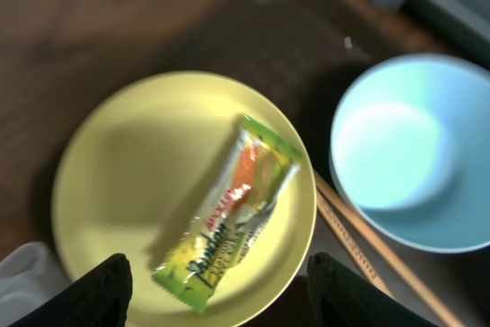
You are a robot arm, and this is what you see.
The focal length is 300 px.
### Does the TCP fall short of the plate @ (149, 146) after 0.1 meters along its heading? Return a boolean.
True

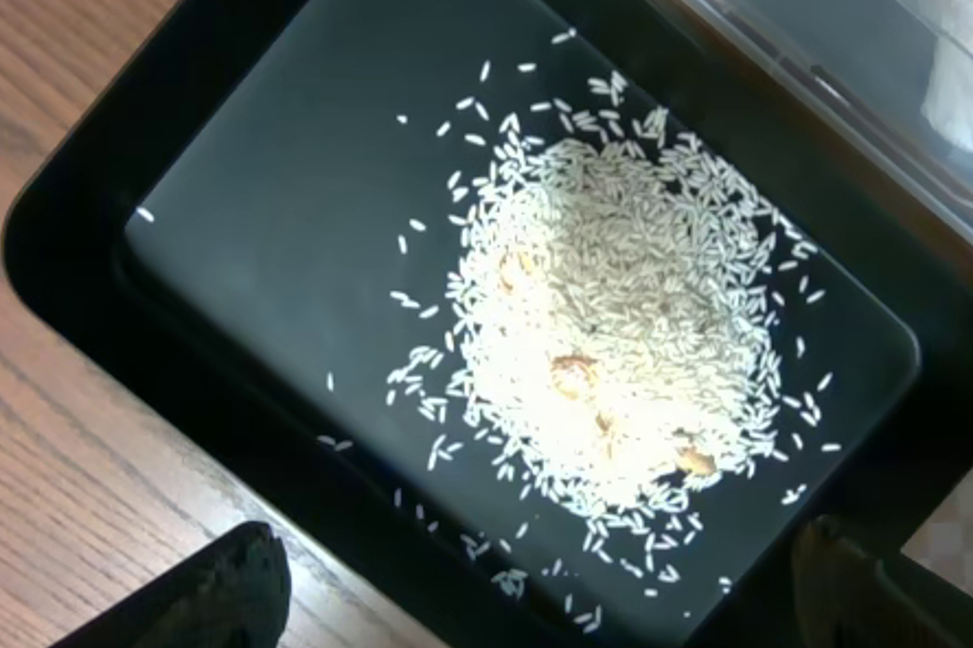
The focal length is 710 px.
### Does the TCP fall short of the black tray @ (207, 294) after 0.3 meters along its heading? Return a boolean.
False

